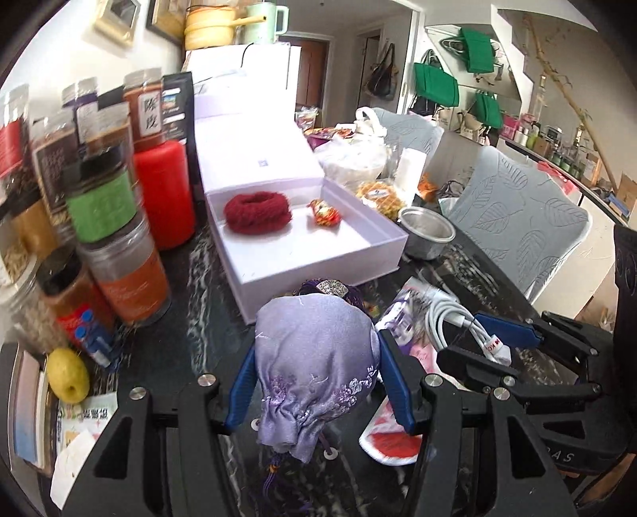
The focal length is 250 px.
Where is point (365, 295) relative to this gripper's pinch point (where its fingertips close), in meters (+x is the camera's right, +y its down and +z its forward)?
(0.061, -0.002, 0.169)

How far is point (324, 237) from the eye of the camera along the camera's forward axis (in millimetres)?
381

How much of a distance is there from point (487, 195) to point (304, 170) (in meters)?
0.575

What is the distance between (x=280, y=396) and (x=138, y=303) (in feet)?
0.685

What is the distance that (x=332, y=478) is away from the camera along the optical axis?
140 mm

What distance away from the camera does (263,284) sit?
228mm

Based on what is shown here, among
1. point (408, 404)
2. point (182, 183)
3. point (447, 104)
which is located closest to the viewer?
point (408, 404)

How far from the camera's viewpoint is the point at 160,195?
0.882 feet

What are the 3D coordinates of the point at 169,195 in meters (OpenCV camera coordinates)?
(-0.202, -0.101, 0.282)

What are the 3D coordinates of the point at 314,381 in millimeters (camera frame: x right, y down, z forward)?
(-1, 42, 85)

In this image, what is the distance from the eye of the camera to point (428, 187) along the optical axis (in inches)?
76.91

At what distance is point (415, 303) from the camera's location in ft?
0.760

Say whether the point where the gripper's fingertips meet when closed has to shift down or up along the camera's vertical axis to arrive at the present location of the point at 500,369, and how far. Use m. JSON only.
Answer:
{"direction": "down", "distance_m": 0.017}

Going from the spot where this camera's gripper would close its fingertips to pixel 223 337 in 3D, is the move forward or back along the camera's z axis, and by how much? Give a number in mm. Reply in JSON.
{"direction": "forward", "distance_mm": 103}

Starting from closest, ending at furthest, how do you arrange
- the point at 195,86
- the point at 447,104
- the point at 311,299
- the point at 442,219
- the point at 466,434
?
1. the point at 311,299
2. the point at 466,434
3. the point at 442,219
4. the point at 195,86
5. the point at 447,104

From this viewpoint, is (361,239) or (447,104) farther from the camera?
(447,104)

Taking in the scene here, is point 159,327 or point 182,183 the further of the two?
point 182,183

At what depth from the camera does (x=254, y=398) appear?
19.0 centimetres

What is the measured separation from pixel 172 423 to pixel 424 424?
8.5 centimetres

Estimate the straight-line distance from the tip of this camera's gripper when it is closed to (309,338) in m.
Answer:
0.036

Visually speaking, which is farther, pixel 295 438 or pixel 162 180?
pixel 162 180

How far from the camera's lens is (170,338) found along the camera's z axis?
22.1cm

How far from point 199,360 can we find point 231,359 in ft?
0.499

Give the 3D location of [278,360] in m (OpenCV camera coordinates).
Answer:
(-0.015, 0.036, 0.090)

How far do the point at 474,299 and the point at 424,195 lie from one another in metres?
1.890

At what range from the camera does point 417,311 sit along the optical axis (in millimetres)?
230

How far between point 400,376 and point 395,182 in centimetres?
50.4
